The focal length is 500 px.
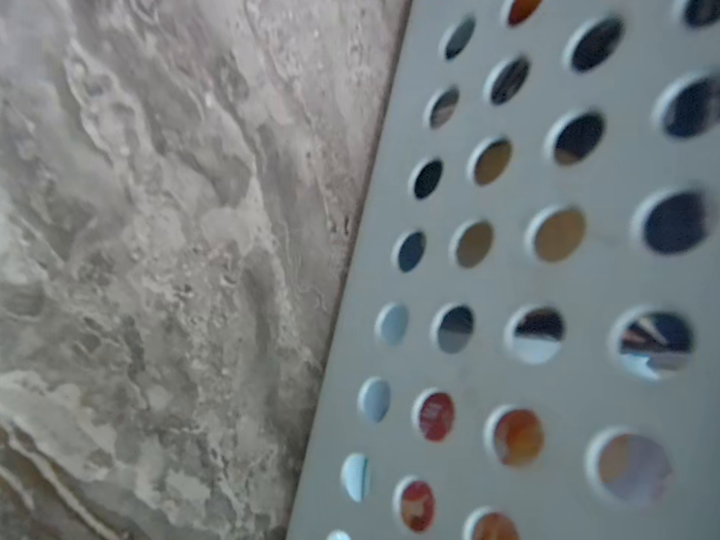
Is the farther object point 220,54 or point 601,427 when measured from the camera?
point 220,54

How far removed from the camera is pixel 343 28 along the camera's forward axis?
138mm

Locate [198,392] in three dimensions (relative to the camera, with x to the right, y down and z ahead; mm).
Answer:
(-36, 26, 105)

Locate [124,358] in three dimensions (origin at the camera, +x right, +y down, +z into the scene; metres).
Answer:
(-0.047, 0.017, 0.093)

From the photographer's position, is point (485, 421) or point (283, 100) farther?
point (283, 100)

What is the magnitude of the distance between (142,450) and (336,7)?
4.42 inches

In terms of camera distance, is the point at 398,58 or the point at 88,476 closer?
the point at 88,476

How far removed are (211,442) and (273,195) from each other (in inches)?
2.20

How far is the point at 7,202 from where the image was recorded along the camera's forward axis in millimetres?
81

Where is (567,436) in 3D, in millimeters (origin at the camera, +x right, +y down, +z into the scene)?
(32, 25, 80)

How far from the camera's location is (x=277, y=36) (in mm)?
123

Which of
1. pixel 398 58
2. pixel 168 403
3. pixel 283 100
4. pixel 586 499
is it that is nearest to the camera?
pixel 586 499

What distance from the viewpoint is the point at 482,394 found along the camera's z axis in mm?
95

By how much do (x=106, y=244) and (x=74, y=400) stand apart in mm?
29

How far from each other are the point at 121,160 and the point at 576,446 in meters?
0.092

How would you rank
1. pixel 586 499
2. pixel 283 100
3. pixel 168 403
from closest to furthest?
pixel 586 499 → pixel 168 403 → pixel 283 100

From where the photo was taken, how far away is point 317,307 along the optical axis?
132 mm

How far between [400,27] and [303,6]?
0.118 feet

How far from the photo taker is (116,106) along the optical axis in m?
0.095

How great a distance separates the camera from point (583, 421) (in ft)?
0.261

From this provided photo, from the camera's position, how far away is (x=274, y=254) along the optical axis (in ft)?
0.392

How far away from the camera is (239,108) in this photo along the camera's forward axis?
0.115 meters
